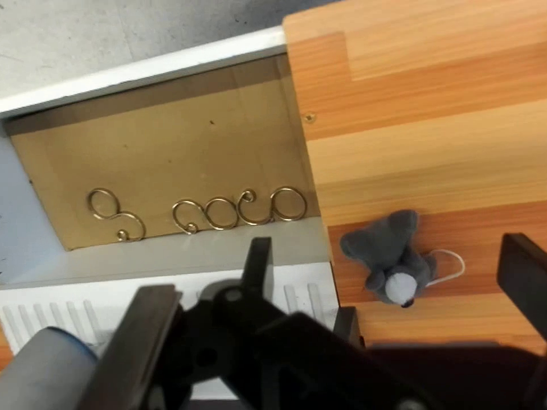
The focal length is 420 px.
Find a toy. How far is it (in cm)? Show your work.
Location: (384, 256)
Endpoints: (379, 218), (423, 289)
Size in the image = sqrt((423 - 379)^2 + (289 - 218)^2) = 84 px
Physical size ≈ 5.6 cm
Distance from the camera = focal length * physical size / size in the image = 420 * 5.6 / 84 = 28.0 cm
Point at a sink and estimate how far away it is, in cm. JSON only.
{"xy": [107, 296], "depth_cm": 35.3}
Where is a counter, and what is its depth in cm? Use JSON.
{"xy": [466, 154], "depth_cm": 25.6}
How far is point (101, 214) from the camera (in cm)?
44.0
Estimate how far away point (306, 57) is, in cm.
25.7
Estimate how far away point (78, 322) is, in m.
0.369
